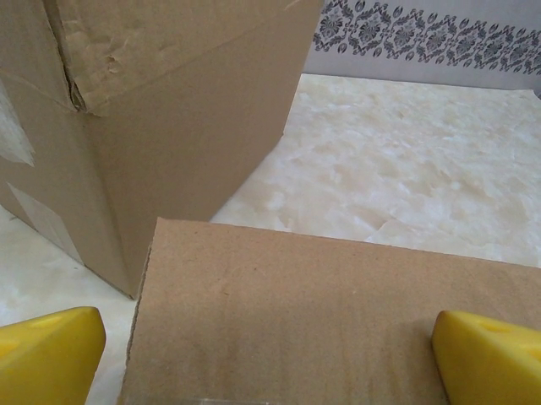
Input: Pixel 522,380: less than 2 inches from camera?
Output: no
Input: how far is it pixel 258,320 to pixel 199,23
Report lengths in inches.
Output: 5 inches
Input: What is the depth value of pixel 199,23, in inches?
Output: 5 inches
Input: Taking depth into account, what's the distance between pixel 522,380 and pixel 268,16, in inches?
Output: 7 inches
